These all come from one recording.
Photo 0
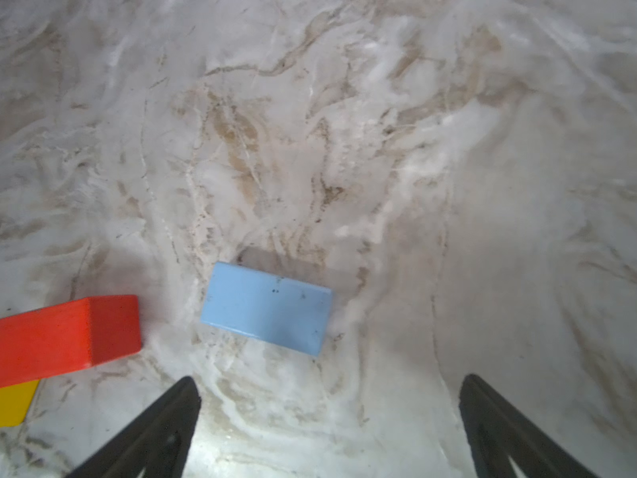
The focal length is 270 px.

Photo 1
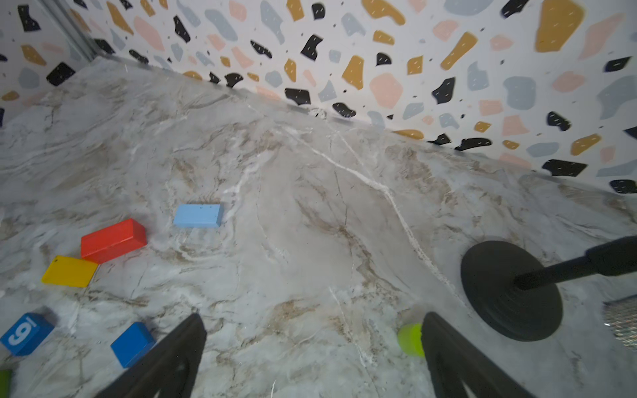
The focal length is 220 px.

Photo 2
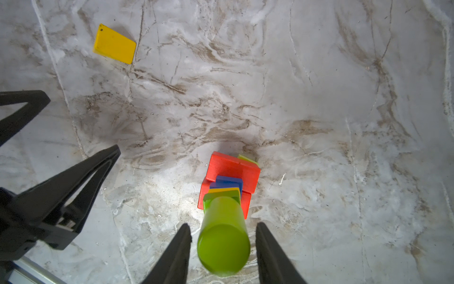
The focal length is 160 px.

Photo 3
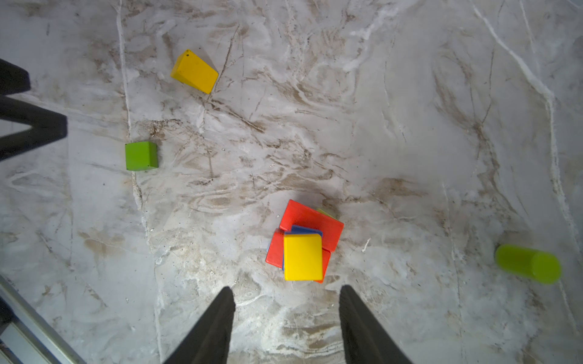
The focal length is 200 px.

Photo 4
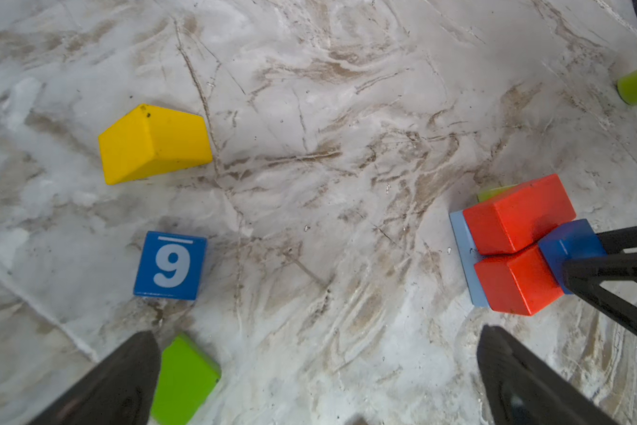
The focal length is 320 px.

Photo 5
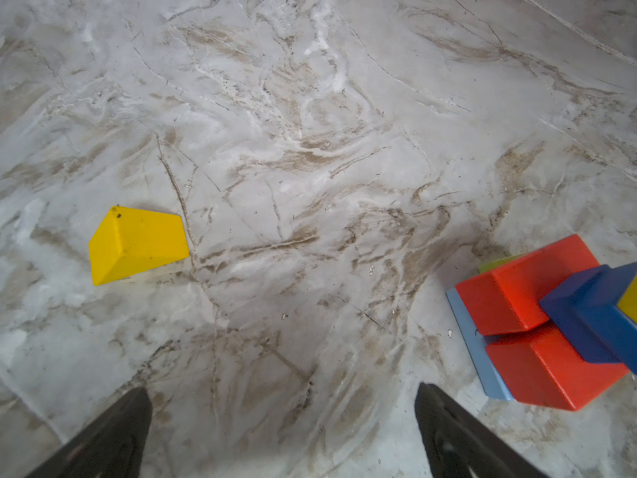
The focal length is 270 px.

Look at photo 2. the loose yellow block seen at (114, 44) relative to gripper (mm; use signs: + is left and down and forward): +139, -99, +177
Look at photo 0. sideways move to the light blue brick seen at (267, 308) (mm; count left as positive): +29
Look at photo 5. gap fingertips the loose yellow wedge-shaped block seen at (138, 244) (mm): 113
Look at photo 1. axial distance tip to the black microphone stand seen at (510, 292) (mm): 131
